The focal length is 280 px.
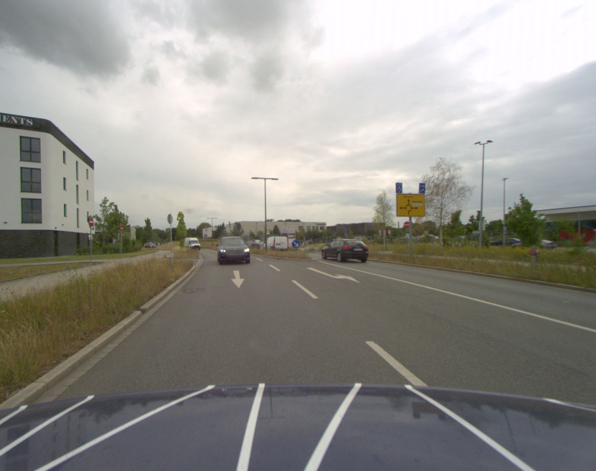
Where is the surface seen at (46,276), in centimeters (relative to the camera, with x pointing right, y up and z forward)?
(-1053, -170, 1060)

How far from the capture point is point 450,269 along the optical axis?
1373 centimetres

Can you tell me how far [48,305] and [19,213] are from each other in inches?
1192

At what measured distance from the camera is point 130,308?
17.8ft

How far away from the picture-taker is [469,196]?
24947 millimetres

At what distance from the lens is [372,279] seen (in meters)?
11.2

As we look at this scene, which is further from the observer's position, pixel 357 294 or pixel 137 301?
pixel 357 294

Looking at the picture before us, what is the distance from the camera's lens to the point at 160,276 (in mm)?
9438

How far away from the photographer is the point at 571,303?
780 cm

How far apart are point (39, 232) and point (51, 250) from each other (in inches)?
82.1

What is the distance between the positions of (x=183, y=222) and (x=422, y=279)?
36.9m

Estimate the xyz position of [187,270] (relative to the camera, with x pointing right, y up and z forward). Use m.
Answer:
(-5.28, -1.67, 12.86)

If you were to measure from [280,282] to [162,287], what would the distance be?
4.07 metres

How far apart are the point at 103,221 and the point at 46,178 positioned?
22.1 feet

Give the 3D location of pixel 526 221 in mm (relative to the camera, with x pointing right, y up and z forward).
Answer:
(17296, 1022, 24534)

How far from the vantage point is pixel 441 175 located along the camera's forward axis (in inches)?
1025

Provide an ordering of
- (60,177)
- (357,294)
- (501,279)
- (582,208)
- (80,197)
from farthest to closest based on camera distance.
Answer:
(582,208)
(80,197)
(60,177)
(501,279)
(357,294)

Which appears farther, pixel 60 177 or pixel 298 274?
pixel 60 177

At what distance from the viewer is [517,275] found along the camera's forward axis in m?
11.1

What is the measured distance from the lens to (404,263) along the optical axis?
16.8 meters

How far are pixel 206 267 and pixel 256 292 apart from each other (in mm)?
8468

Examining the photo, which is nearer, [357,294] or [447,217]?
[357,294]

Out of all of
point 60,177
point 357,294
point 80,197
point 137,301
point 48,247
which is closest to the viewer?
point 137,301
